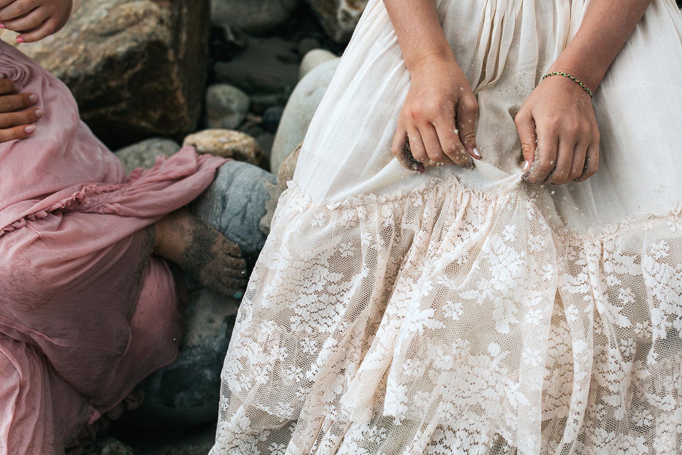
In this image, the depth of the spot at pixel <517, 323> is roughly 26.0 inches.
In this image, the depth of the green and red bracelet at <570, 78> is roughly 27.4 inches.
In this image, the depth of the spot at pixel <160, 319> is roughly 37.3 inches.
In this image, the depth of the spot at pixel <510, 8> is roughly 30.6 inches.
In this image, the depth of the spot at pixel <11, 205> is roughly 32.0 inches.
